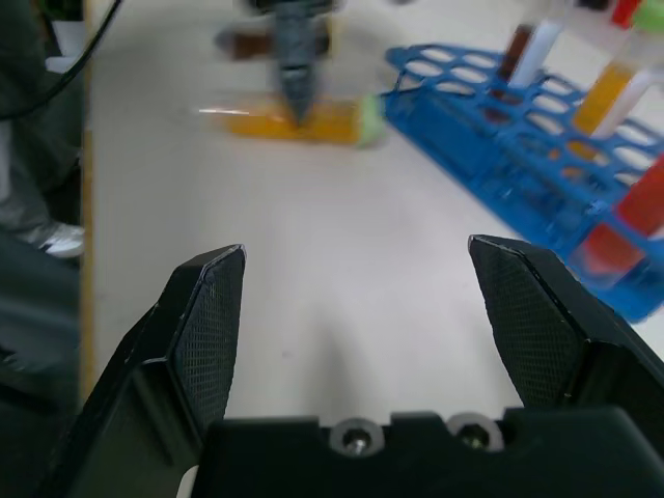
### What is the distance between the camera and pixel (144, 360) (mm)? No need to be exact. Say it as you would aloud.
Sixty millimetres

### What's the distance from my viewpoint to pixel (280, 30) (mm)? No need to be exact. Say it as you would aloud.
Two hundred forty-two millimetres

### pixel (493, 144) or pixel (208, 310) nearer to camera
Pixel (208, 310)

### Note to self: check how much farther pixel (535, 48) is from the camera than pixel (406, 348). (Unit: mm) No need to be exact. Say it as you would aloud.
Ninety-four millimetres

### camera to pixel (378, 135) distance pls
(Unit: mm) No need to be exact. Say it as you would aloud.
Three hundred ten millimetres

### How much distance lies between pixel (406, 348) and pixel (280, 30), point to point (mm)? No need to be exact. Say it as you would aloud.
One hundred ninety-four millimetres

